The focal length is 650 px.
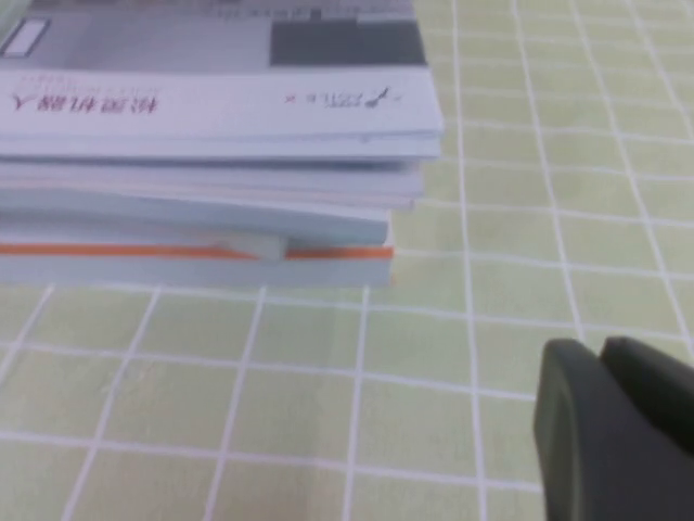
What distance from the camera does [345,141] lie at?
279 mm

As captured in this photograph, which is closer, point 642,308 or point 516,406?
point 516,406

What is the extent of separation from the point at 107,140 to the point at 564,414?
0.762ft

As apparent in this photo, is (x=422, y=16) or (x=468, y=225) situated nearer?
(x=468, y=225)

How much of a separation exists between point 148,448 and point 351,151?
0.466 ft

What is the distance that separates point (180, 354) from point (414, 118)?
5.62 inches

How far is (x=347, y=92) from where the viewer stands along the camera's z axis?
30.1 centimetres

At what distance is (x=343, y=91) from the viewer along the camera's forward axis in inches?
11.85

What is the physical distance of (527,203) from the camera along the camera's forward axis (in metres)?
0.357

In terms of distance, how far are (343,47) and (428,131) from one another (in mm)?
79

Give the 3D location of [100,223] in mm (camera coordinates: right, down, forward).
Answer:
(-106, -20, 292)

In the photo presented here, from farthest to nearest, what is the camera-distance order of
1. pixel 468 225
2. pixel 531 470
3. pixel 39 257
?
pixel 468 225, pixel 39 257, pixel 531 470

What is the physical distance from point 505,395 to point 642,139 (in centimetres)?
22.5

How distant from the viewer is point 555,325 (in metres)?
0.295

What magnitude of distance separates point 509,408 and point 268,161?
0.142 meters

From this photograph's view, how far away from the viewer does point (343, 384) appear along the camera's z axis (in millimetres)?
267

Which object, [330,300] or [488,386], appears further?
[330,300]

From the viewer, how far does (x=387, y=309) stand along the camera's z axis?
0.977 ft

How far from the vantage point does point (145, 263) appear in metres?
0.295

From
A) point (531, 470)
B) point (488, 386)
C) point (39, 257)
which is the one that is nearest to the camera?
point (531, 470)

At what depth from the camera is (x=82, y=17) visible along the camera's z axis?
1.144ft

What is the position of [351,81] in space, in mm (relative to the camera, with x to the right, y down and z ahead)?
(6, -87, 307)

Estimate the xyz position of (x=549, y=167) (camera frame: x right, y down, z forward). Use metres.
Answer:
(0.122, -0.058, 0.382)
